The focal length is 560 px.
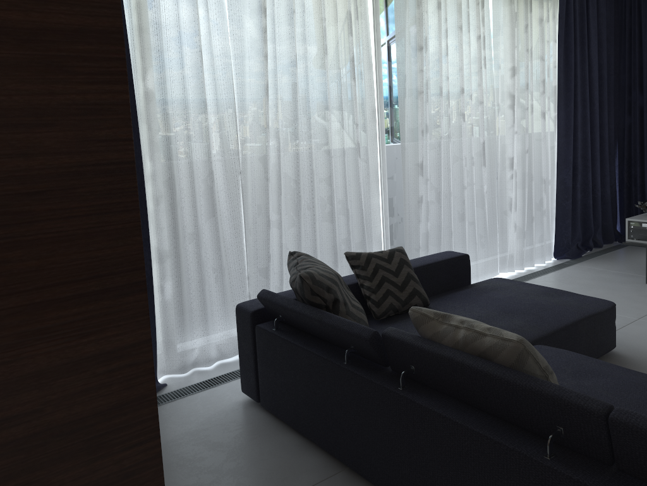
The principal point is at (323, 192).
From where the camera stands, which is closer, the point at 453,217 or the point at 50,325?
the point at 50,325

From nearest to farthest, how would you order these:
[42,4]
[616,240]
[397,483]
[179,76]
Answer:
[42,4] → [397,483] → [179,76] → [616,240]

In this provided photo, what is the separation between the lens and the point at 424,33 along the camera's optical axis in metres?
4.13

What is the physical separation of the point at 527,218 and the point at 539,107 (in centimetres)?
101

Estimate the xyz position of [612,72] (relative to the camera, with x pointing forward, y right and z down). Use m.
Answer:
(5.74, 2.97, -1.24)

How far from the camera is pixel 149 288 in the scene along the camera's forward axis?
9.85ft

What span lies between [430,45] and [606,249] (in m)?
3.05

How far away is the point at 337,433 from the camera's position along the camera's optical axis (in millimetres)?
2203

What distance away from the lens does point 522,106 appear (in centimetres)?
490

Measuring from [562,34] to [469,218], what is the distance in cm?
205

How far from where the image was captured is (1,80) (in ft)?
3.63

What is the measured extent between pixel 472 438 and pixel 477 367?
0.20 meters

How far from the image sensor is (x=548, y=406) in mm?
1508

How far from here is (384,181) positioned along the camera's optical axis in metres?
4.14

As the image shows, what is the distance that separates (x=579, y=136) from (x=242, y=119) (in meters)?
3.64

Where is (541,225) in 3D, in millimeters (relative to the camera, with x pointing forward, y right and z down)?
(5155, 2016, 300)

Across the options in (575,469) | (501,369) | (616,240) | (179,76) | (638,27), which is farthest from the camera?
(616,240)

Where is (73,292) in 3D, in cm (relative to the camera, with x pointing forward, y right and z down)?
(121, -54, 22)

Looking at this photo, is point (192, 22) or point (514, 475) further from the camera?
point (192, 22)

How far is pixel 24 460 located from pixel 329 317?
1248 mm

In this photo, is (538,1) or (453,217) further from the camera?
(538,1)

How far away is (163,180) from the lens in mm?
3054

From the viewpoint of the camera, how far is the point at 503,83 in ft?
15.6
